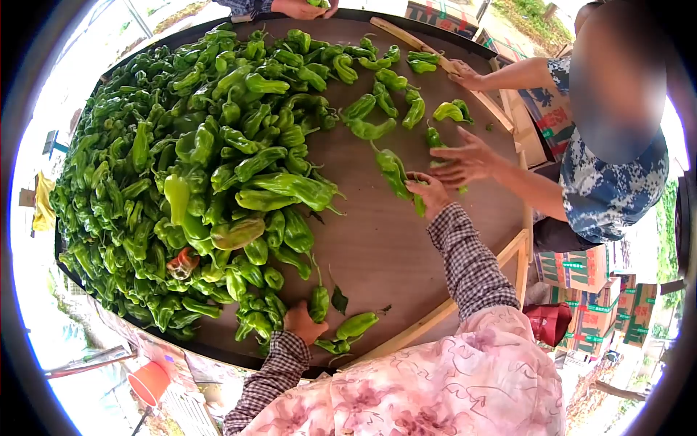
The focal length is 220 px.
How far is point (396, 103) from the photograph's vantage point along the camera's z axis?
1.863 ft

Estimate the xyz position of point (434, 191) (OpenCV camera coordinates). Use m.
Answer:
(0.167, -0.070, 0.428)

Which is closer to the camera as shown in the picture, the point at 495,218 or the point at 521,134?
the point at 495,218

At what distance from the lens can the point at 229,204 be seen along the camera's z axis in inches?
16.57

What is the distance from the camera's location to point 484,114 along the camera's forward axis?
591mm

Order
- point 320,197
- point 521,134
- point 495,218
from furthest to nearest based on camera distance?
1. point 521,134
2. point 495,218
3. point 320,197

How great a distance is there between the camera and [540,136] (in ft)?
2.57

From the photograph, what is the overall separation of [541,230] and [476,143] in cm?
67.2

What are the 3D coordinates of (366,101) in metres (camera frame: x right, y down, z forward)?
(0.036, -0.306, 0.489)

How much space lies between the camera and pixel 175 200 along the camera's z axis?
0.31 metres

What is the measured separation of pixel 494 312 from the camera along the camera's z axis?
25.2 centimetres

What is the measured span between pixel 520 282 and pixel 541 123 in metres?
0.88

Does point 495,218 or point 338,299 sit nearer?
point 338,299

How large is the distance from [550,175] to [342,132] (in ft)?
3.01

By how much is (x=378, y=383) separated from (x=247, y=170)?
0.40 meters

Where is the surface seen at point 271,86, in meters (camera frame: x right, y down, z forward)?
(-0.181, -0.313, 0.409)

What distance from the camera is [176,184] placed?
31.8 cm

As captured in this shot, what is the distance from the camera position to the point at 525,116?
0.79 metres

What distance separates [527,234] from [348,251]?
1.807ft

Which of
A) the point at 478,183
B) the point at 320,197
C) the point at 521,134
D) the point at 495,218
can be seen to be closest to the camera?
the point at 320,197

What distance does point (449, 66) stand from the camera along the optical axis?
0.56 meters

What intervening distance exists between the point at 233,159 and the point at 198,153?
0.249 feet

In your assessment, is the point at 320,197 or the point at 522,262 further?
the point at 522,262
